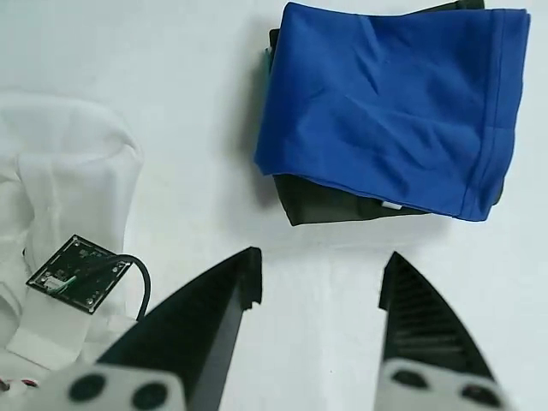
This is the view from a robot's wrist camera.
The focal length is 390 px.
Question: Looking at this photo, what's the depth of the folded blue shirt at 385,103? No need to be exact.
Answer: Estimated at 26 cm.

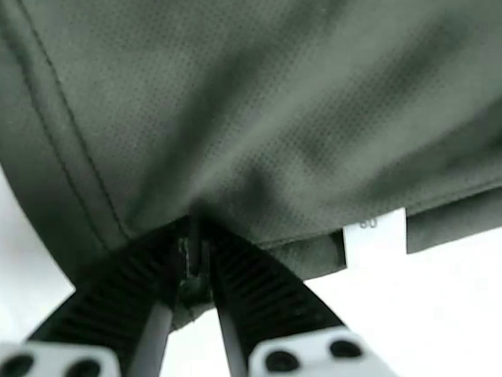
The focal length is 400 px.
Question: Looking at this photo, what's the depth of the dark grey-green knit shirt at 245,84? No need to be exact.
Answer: Estimated at 11 cm.

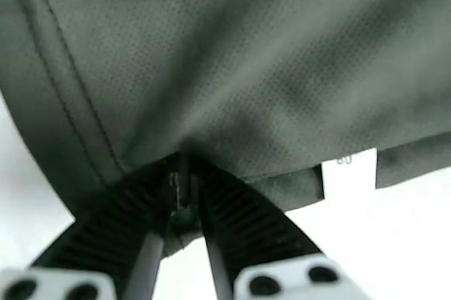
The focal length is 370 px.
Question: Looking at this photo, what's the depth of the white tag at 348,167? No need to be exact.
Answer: Estimated at 13 cm.

